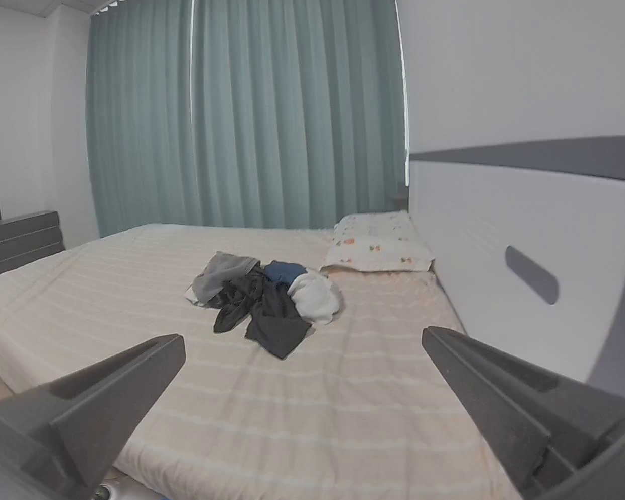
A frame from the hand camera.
Find the distance between point [85, 31] and the camera. In m, please.
1.69
Find the distance between point [184, 195] and the camera. In m, please.
2.13
Find the distance between point [316, 374] and the camera. In m, please.
0.54
Find the distance between point [126, 199] and the camera. In m, please.
2.31
Find the distance between point [305, 204] and the camera. In m, please.
1.95
Find the distance between point [447, 394] and the camera. In m, please.
0.45
Determine whether point [275, 26] is positioned at a distance of less than 4 m from the camera. (yes/no)
yes
